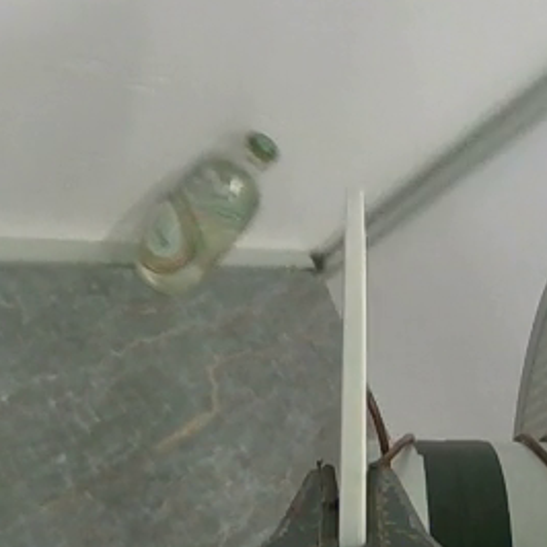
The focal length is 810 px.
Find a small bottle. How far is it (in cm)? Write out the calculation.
Pixel: (202, 214)
Edge pixels: (181, 182), (236, 237)
Size in pixels = sqrt((236 - 181)^2 + (237 - 182)^2) = 78 px
True size ≈ 6.3 cm
Distance = focal length * true size / size in pixels = 810 * 6.3 / 78 = 65.4 cm
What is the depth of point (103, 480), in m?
0.605
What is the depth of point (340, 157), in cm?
75.6
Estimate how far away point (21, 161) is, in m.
0.574
